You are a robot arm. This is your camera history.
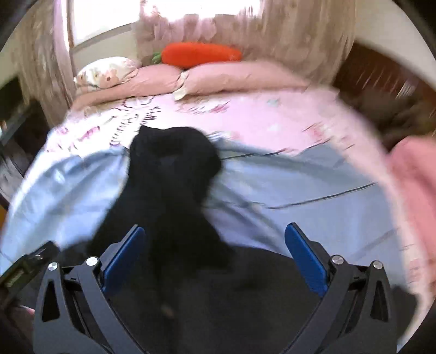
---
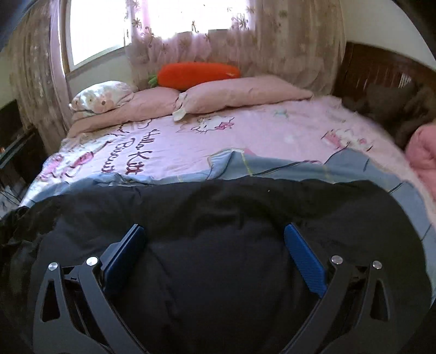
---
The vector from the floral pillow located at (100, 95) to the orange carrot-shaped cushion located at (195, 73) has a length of 516 mm.
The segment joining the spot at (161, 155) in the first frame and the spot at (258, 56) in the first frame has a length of 1028 mm.
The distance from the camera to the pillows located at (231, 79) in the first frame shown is 664 mm.
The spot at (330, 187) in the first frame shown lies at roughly 348 mm from the camera.
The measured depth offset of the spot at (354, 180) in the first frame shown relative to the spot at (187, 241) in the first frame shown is 118 mm.
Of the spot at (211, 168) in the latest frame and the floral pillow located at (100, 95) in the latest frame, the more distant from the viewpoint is the floral pillow located at (100, 95) in the latest frame.
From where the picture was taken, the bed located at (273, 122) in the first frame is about 533 mm away.
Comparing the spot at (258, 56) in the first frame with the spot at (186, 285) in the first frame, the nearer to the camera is the spot at (186, 285) in the first frame.
